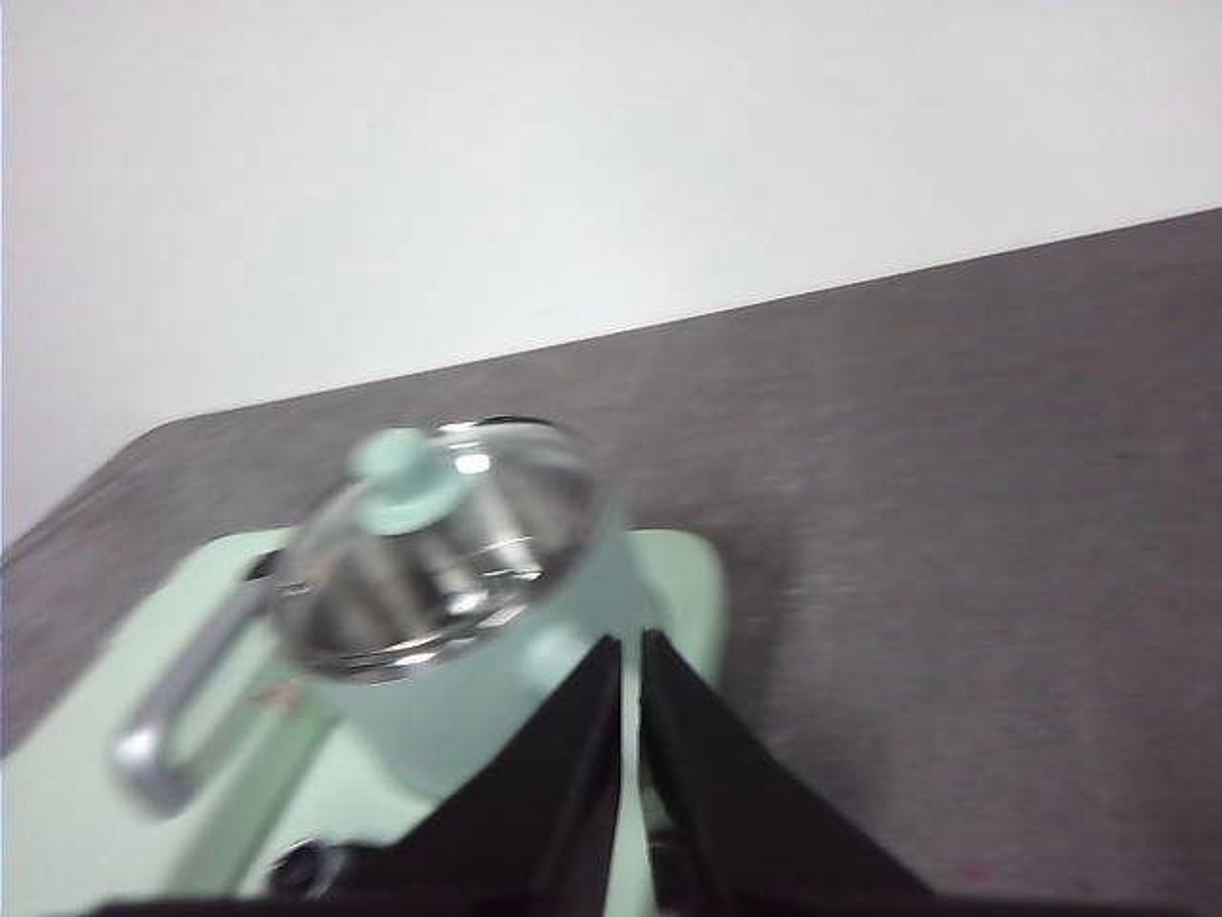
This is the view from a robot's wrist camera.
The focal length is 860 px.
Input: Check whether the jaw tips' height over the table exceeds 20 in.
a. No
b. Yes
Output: a.
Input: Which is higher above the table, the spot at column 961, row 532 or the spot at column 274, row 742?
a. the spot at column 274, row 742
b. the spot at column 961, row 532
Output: a.
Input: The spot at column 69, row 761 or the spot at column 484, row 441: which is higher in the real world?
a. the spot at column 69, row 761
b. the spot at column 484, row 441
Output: b.
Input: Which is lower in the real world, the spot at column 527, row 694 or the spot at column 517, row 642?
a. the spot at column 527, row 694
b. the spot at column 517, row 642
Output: a.
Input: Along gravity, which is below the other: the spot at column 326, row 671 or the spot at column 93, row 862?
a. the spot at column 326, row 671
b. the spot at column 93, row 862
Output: b.
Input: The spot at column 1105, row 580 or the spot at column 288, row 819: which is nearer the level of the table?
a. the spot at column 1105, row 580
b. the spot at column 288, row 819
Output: a.
